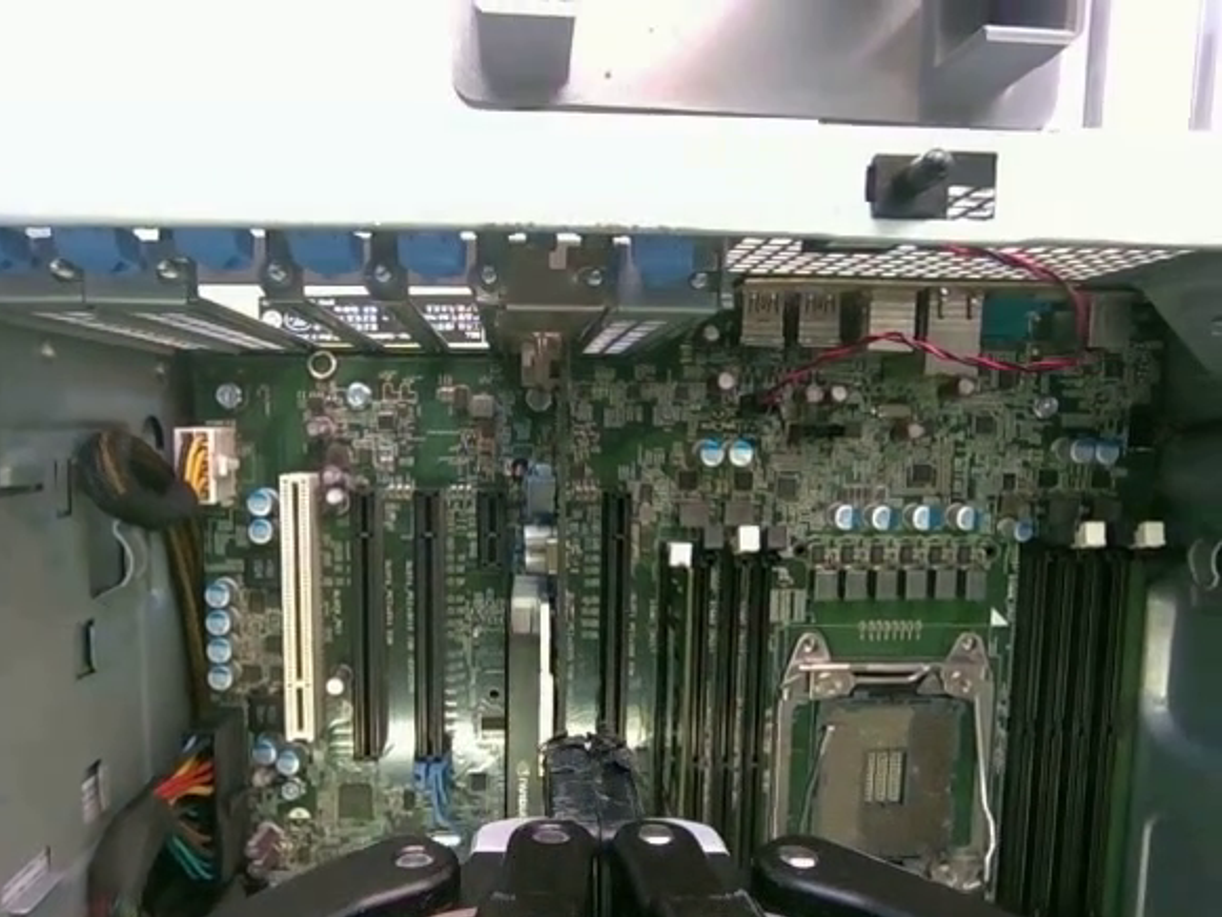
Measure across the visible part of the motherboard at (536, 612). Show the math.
Physical size ≈ 27.2 cm
Edges: (207, 624), (1017, 595)
Size in pixels = √((1017 - 207)² + (624 - 595)²) = 811 px
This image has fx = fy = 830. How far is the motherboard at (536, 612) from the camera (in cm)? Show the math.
Distance from the camera = focal length × physical size / size in pixels = 830 × 27.2 / 811 = 27.8 cm
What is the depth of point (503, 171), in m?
0.119
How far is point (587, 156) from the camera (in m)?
0.119
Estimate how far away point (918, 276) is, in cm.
23.3
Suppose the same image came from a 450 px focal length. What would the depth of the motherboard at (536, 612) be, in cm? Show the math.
Distance from the camera = focal length × physical size / size in pixels = 450 × 27.2 / 811 = 15.1 cm
